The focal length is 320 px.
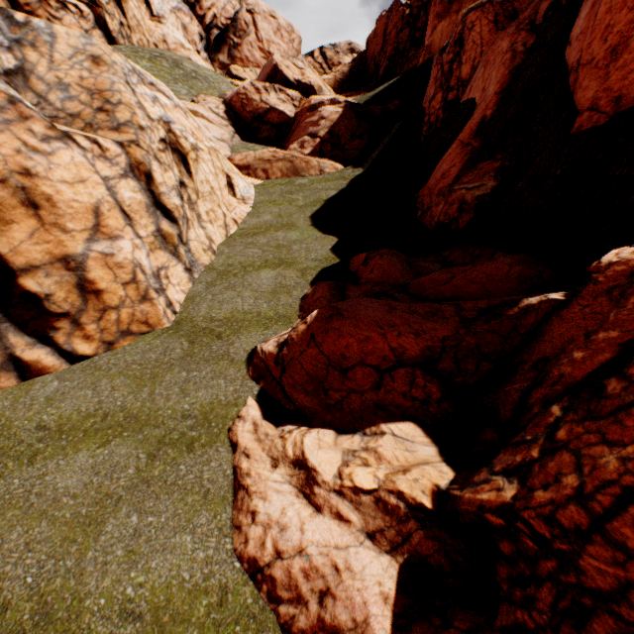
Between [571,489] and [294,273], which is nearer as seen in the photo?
[571,489]

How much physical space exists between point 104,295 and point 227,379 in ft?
13.3

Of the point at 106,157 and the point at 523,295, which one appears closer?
the point at 523,295

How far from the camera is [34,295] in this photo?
24.5 ft

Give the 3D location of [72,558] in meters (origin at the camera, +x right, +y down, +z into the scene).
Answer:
(-3.69, 3.64, 4.79)

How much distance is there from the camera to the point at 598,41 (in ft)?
23.4

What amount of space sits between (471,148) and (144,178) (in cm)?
1054

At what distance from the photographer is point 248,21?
6066 centimetres

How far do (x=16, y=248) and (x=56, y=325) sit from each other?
6.30ft

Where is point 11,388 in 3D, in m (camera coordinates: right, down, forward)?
(-7.05, 1.66, 7.31)

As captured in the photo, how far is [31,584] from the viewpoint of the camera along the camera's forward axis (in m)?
4.56

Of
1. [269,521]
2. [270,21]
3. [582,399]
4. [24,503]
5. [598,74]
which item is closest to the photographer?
[582,399]

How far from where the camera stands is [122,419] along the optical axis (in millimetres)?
6645

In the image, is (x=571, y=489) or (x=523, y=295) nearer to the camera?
(x=571, y=489)

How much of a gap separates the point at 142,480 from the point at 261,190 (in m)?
15.5

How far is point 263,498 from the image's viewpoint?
5129 millimetres

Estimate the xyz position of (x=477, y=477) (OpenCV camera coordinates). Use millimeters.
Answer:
(2170, 2170, 4273)

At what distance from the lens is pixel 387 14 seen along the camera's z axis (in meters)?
43.1

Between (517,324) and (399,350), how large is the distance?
2.13 metres

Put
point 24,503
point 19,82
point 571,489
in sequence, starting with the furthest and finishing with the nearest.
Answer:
point 19,82, point 24,503, point 571,489

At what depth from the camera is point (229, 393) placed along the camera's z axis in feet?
22.9

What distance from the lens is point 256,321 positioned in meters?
8.82

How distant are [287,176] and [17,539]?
18808mm
